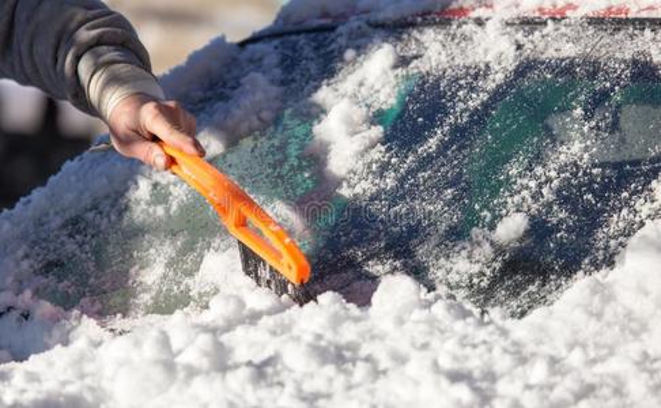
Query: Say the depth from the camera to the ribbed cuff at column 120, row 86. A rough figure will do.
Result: I'd estimate 68 inches.
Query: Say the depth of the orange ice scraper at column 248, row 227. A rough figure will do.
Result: I'd estimate 63 inches.
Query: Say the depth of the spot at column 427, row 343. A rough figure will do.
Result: I'd estimate 54 inches.
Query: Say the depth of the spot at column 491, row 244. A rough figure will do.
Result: I'd estimate 59 inches.
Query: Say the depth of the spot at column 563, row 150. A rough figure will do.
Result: I'd estimate 61 inches.
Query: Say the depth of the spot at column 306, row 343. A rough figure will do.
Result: I'd estimate 54 inches.
